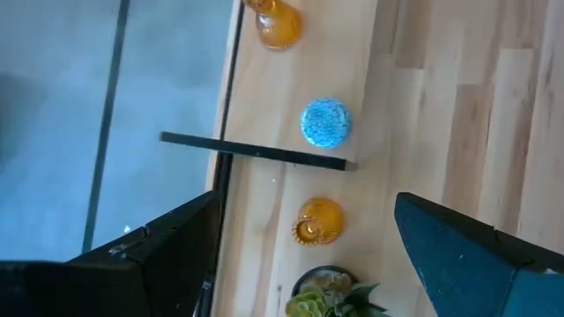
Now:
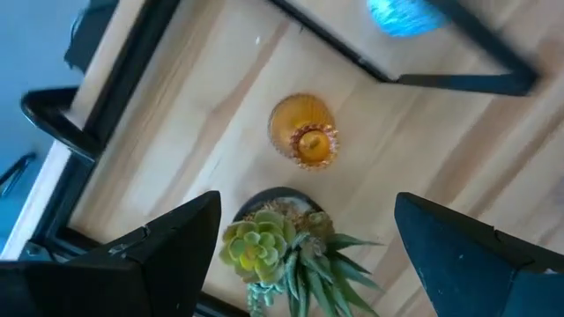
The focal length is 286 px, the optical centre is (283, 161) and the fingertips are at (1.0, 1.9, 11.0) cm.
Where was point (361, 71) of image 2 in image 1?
[341, 170]
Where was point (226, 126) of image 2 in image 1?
[275, 238]
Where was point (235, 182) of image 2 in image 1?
[294, 274]
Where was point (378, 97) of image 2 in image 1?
[362, 178]
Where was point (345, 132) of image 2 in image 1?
[351, 210]
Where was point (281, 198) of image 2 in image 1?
[318, 273]
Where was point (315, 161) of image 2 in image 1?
[318, 239]
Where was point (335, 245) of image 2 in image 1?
[360, 296]
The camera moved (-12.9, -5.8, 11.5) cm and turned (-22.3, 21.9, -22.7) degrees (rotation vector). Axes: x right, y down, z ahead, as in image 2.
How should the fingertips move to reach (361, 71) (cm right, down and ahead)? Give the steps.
In image 1: (341, 170)
Lens distortion: small
Without the rotation = (341, 170) rotated by (22.3, -21.9, 22.7) degrees = (247, 57)
Parallax in x = 247 − 361 = -114 px
Pixels from centre = 247 − 283 = -36 px
Depth = (focal length × move right − pixels from centre × move ahead) ÷ parallax = (286 × (-12.9) − (-36) × 11.5) ÷ (-114) = (-3689.4 − (-414)) ÷ (-114) = -3275.4 ÷ (-114) = 28.7 cm
Right of the camera = (x − centre x) × depth ÷ focal length = (361 − 283) × 28.7 ÷ 286 = 7.8 cm
Down from the camera = (y − centre y) × depth ÷ focal length = (71 − 161) × 28.7 ÷ 286 = -9.0 cm
From the fingertips = (right, down, depth) − fingertips = (7.8, -9.0, 28.7) − (1.0, 1.9, 11.0) = (6.8, -10.9, 17.7) cm
Between the fingers? no
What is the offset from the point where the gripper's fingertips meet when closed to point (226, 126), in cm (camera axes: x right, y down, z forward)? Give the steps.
In image 1: (275, 238)
Lens distortion: small
Without the rotation = (275, 238) rotated by (22.3, -21.9, 22.7) degrees = (152, 95)
Parallax in x = 152 − 226 = -74 px
Pixels from centre = 152 − 283 = -131 px
Depth = (focal length × move right − pixels from centre × move ahead) ÷ parallax = (286 × (-12.9) − (-131) × 11.5) ÷ (-74) = (-3689.4 − (-1506.5)) ÷ (-74) = -2182.9 ÷ (-74) = 29.5 cm
Right of the camera ≈ -6.0 cm
Down from the camera ≈ -3.7 cm
From the fingertips = (right, down, depth) − fingertips = (-6.0, -3.7, 29.5) − (1.0, 1.9, 11.0) = (-7.0, -5.6, 18.5) cm
Between the fingers? no
